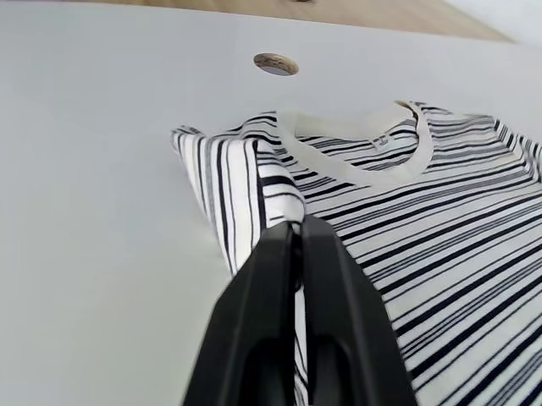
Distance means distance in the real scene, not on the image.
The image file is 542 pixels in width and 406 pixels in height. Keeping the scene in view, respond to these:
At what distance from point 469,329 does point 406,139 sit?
0.567 ft

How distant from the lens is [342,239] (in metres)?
0.17

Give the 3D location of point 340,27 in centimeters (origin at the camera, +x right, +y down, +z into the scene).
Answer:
(9.0, -28.9, 39.1)

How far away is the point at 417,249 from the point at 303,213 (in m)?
0.11

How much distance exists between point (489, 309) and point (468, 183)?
0.12 meters

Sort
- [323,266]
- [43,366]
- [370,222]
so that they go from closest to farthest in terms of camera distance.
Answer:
1. [323,266]
2. [43,366]
3. [370,222]

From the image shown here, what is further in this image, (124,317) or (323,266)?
(124,317)

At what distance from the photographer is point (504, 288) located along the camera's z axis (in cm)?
18.2

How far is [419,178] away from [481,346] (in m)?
0.13

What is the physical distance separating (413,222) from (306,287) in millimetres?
158

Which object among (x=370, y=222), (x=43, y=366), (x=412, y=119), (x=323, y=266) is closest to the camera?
(x=323, y=266)

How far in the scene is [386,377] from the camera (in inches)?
1.78

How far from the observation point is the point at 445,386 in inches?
5.49

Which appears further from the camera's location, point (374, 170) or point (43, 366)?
point (374, 170)

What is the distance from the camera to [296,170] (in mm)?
199

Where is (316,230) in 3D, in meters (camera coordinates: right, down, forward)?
(0.011, 0.004, 0.082)

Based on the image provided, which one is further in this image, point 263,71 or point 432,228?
point 263,71

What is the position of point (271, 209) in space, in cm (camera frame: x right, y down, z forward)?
(-0.4, -0.3, 11.2)

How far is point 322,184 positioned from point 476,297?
129mm

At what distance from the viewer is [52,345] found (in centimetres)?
11.8

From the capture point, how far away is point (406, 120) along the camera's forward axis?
0.26m

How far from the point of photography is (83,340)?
0.399ft

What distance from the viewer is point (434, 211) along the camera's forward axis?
0.20 meters
